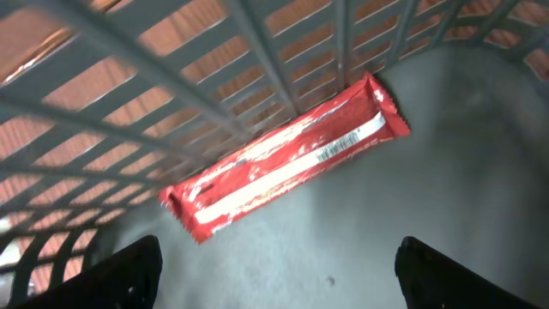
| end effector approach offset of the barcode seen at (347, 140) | 10 cm. |
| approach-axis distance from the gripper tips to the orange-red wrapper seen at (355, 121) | 10 cm. |
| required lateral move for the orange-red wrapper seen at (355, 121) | Right. |
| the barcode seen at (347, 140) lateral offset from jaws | Right 5 cm. |
